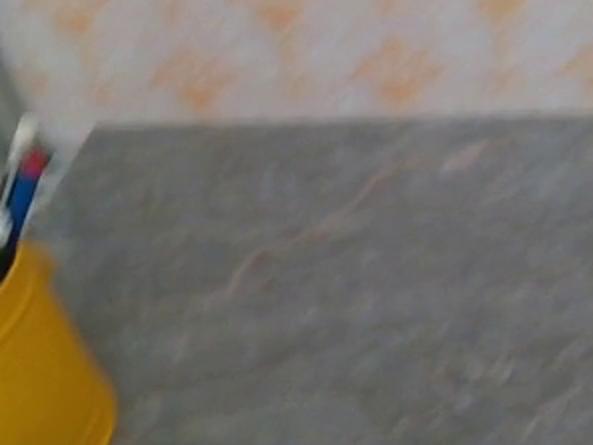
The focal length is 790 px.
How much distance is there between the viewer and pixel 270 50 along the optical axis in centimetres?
53.5

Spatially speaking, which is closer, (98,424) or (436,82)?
(98,424)

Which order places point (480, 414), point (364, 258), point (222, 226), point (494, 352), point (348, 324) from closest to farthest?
point (480, 414) → point (494, 352) → point (348, 324) → point (364, 258) → point (222, 226)

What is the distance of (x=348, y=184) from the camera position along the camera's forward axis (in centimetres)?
50.4

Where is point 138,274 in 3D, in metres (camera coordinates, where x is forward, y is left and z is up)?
(0.477, 0.091, -0.030)

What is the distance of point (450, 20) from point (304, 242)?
17.1 centimetres

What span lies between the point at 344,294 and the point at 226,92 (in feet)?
0.657

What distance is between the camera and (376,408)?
1.234ft

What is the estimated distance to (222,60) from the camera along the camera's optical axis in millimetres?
548

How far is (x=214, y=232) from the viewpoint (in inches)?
19.42

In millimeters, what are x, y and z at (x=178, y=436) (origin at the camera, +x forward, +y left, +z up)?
(387, 55, -102)

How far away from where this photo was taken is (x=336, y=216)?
1.589 feet

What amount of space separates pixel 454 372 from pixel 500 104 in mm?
220

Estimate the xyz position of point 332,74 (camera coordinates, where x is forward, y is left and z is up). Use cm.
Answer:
(53.8, -2.6, 10.1)

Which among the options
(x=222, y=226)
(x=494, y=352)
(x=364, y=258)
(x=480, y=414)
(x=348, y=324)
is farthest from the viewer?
(x=222, y=226)

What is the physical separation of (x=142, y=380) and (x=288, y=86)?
0.233 metres

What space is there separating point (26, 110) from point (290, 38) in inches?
8.47

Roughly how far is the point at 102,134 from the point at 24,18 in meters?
0.095

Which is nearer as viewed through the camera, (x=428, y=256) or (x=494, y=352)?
(x=494, y=352)

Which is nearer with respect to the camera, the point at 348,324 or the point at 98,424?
the point at 98,424

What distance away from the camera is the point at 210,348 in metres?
0.424

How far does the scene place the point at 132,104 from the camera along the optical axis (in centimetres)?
58.9

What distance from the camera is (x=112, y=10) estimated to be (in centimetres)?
53.8
